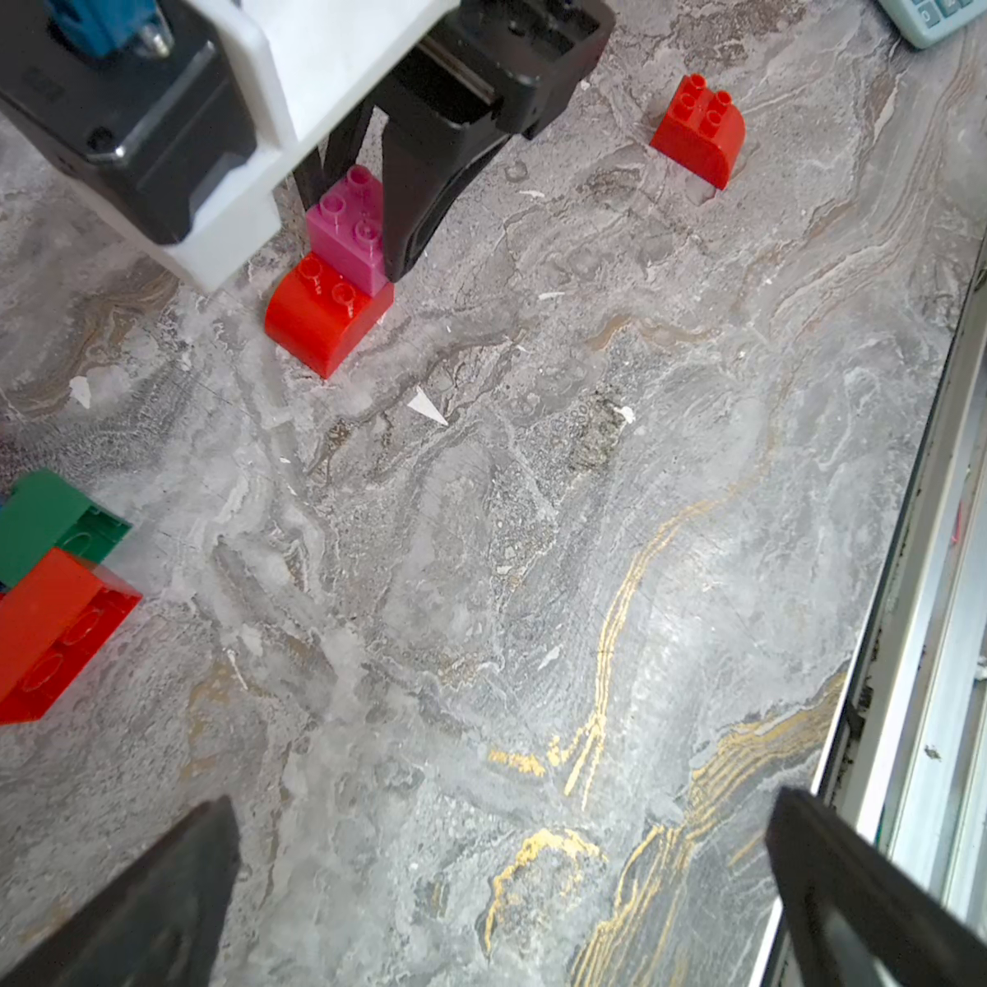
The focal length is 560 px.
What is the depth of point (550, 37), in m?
0.14
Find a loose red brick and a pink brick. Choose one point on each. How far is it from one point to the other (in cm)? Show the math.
Loose red brick: at (697, 129), depth ≈ 28.8 cm
Pink brick: at (347, 228), depth ≈ 20.0 cm
Difference across the image ≈ 18.1 cm
Depth difference = 28.8 - 20.0 = 8.8 cm
Total distance = √(difference across the image² + depth difference²) = √(18.1² + 8.8²) = 20.1 cm
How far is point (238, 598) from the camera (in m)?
0.20
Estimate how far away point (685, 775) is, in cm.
22.1
